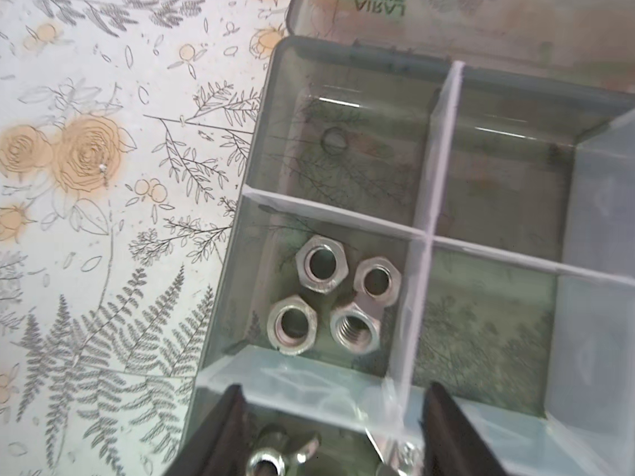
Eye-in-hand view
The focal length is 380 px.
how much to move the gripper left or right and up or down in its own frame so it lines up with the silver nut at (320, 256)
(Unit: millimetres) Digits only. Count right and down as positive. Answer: (-5, 24)
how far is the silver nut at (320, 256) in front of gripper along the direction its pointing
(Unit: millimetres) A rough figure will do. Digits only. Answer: 93
